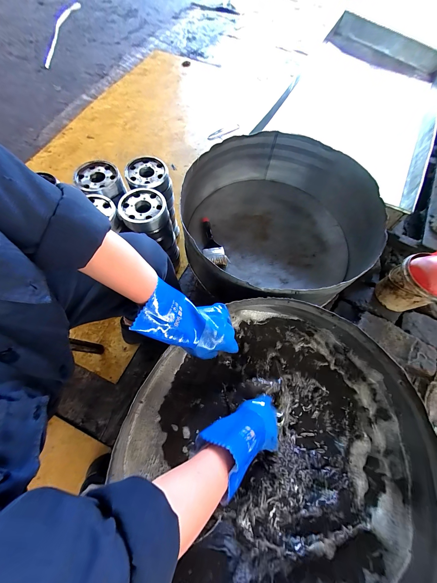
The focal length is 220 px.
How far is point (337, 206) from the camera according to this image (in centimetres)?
77.5

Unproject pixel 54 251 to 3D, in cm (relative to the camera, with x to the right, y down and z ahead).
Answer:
(-18.7, -4.6, 25.0)

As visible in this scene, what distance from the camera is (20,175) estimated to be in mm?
207

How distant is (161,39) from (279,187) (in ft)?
4.783

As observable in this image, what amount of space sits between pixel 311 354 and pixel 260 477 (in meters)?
0.273

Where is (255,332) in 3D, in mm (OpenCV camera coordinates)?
(95, 105, 557)

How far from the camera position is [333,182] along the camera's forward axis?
29.67 inches

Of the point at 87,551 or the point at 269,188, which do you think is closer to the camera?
the point at 87,551

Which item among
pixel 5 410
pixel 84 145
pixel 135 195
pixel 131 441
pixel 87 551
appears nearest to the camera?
pixel 87 551

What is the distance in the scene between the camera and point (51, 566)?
15.3cm

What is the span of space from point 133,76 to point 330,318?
174.7 cm

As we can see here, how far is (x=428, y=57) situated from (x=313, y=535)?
2.190 meters

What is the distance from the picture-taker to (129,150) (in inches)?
44.37

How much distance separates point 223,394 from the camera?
487 millimetres

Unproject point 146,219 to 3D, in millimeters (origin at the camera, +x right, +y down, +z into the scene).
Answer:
(-194, -191, 588)

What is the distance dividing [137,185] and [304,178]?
0.591 m

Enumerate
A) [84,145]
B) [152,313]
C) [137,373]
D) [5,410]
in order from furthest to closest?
[84,145], [137,373], [152,313], [5,410]

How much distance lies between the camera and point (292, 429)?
0.477 m

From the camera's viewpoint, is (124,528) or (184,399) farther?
(184,399)

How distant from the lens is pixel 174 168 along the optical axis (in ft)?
3.661

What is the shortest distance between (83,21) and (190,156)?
1.350 m

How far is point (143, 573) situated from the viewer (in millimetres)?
187

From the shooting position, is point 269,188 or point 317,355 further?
point 269,188
